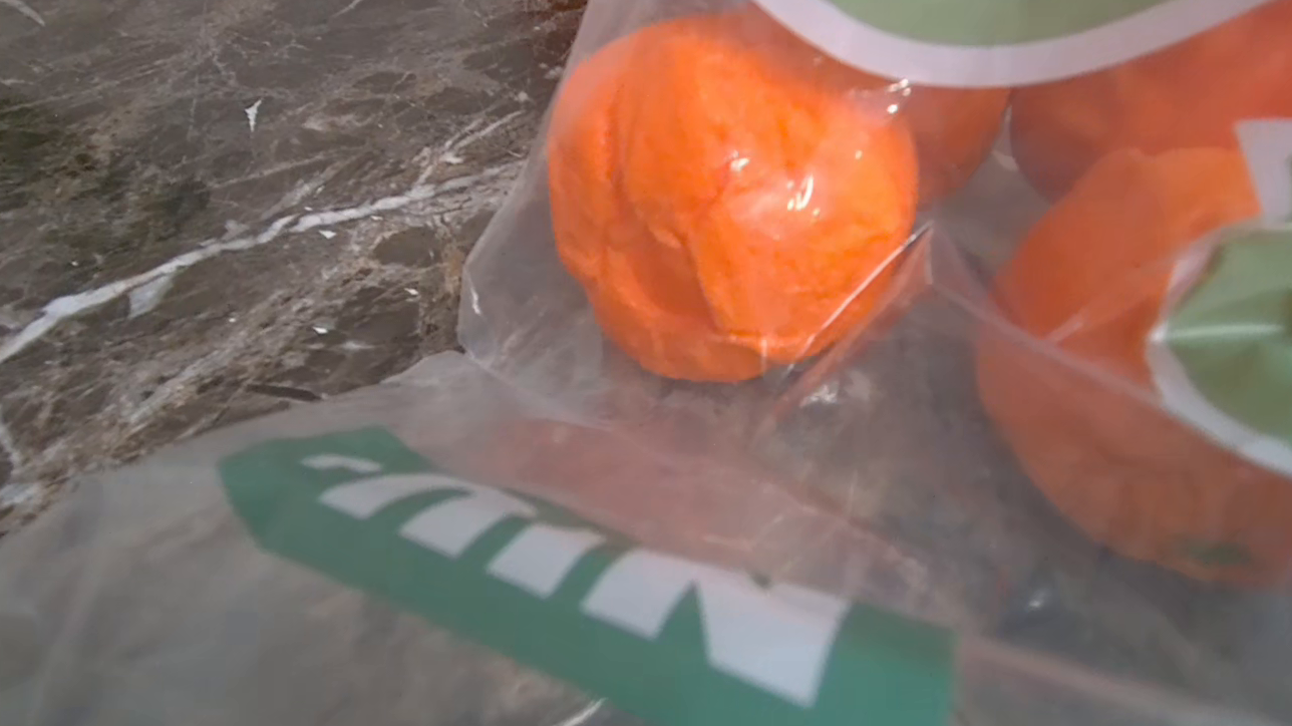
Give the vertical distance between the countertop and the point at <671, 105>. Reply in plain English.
Its height is 0.059m.
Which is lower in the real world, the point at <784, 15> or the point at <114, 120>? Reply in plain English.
It's the point at <114, 120>.
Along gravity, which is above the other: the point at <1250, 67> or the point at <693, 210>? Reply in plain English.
The point at <1250, 67> is higher.
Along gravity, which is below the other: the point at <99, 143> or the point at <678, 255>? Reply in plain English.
It's the point at <99, 143>.
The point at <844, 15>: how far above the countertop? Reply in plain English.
Its height is 0.072m.
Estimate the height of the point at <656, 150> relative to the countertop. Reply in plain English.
It's 0.054m up.
